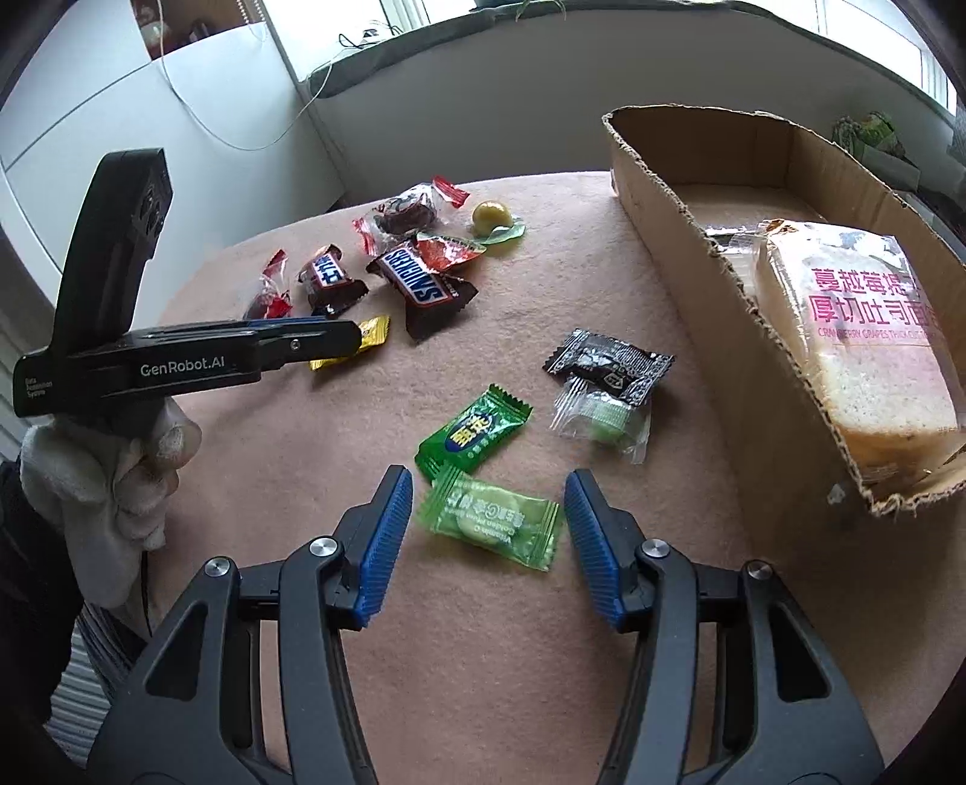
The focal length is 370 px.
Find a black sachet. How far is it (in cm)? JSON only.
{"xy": [610, 362], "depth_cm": 14.1}
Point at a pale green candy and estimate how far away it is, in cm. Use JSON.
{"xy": [492, 519], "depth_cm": 11.8}
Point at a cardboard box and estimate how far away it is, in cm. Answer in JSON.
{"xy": [682, 241], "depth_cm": 11.2}
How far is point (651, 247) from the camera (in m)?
0.174
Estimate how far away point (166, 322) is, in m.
0.350
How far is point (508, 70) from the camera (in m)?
0.496
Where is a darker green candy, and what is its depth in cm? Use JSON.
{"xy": [474, 432], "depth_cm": 14.3}
